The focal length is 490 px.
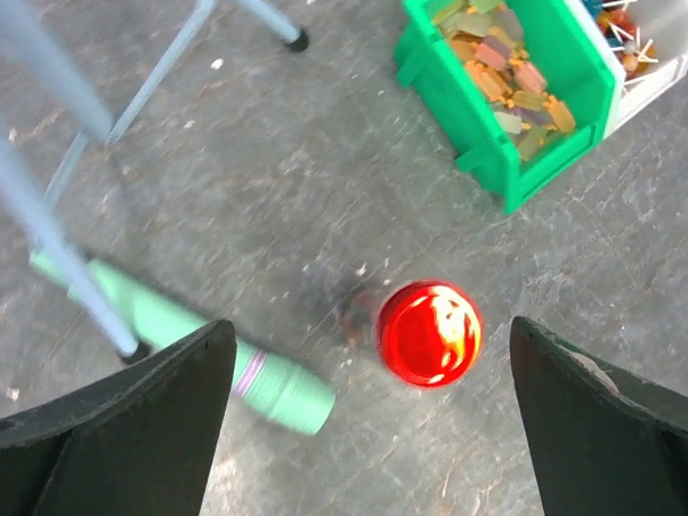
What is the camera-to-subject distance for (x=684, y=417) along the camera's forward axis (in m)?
0.070

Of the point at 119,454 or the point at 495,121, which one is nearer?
the point at 119,454

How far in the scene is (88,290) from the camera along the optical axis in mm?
276

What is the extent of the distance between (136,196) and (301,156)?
0.131 meters

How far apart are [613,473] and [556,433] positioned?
0.083 ft

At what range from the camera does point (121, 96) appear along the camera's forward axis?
389 mm

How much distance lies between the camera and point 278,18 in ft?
1.153

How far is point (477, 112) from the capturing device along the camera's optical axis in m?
0.356

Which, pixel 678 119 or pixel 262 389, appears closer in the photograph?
pixel 262 389

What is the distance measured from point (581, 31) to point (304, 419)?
0.365m

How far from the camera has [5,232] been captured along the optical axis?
36.7 centimetres

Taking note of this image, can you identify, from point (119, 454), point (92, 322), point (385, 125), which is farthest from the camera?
point (385, 125)

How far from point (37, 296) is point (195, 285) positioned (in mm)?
109

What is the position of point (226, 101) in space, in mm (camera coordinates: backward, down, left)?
(-403, -125, 93)

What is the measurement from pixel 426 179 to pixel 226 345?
0.318m

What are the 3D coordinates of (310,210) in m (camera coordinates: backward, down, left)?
(-0.408, -0.039, 0.026)

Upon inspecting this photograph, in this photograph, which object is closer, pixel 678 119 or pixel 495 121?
pixel 495 121

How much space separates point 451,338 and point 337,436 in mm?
163

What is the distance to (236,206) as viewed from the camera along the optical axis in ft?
1.304

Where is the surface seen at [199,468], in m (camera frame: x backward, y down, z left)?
(-0.119, 0.050, 0.035)

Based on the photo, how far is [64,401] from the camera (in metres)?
0.090

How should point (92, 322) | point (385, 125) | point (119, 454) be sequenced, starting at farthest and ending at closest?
point (385, 125)
point (92, 322)
point (119, 454)

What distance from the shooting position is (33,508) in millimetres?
64
